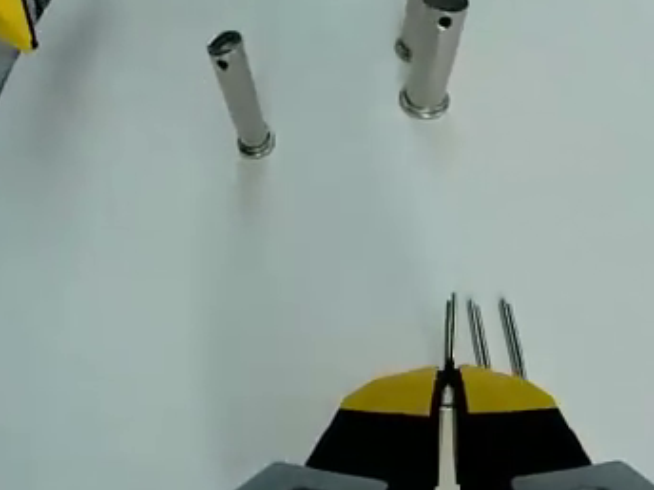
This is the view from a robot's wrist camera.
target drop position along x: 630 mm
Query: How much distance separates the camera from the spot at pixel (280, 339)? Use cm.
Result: Approx. 15.7 cm.
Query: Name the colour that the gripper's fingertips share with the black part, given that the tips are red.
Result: The tips are yellow, not red.
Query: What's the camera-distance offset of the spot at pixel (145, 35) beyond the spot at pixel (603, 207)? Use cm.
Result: Approx. 6.8 cm.
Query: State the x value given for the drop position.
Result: 630 mm
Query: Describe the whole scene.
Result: A gripper with yellow and black fingers reaches in from the bottom of the view, holding or closing around a thin metal pin, with two similar pins just to its right. Farther up are thicker silver cylindrical pins with flanged bases and small holes near their tops, standing on a plain pale surface. Part of another yellow object shows in the upper left corner.
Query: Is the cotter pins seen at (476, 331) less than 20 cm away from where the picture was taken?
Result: Yes.
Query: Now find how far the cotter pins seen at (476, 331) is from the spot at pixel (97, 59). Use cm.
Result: Approx. 28.6 cm.
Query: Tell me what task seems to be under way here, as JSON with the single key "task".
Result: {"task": "picking up a thin metal pin with the gripper"}
